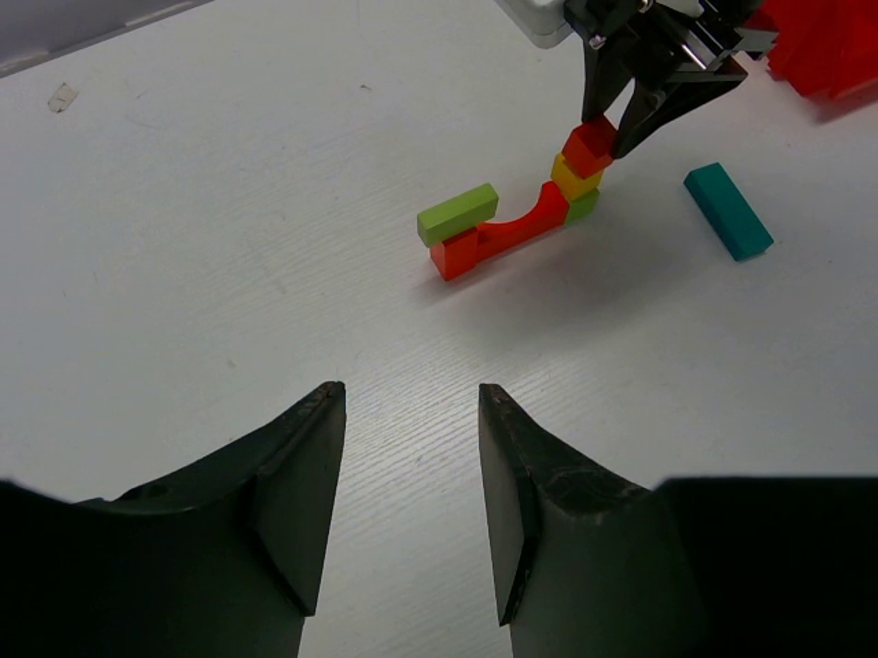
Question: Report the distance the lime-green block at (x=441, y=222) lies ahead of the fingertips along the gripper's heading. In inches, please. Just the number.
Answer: 6.9

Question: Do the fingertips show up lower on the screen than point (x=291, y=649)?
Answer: no

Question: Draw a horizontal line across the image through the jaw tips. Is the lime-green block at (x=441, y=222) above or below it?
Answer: above

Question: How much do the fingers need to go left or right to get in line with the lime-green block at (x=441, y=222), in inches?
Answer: right: 0.5

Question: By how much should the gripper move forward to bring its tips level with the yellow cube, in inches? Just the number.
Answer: 8.9

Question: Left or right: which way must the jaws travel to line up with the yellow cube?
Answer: right

